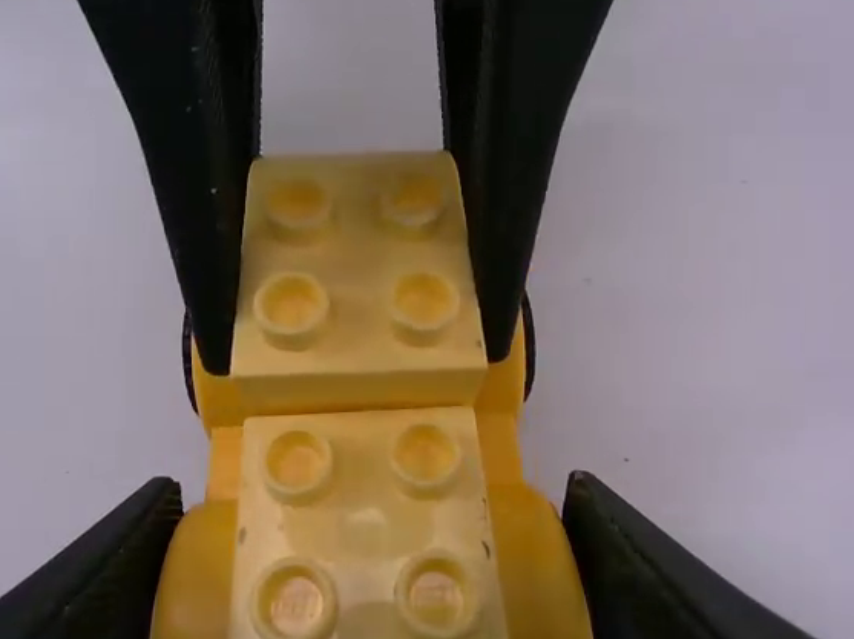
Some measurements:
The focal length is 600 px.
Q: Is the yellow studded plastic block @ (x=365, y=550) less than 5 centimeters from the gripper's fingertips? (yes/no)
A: Yes.
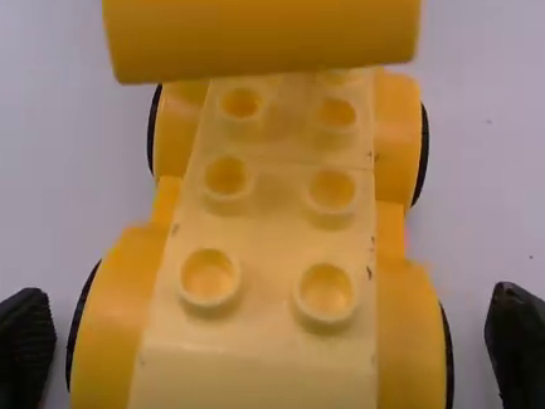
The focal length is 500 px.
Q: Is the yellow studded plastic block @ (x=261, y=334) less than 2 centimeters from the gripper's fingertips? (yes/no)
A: No.
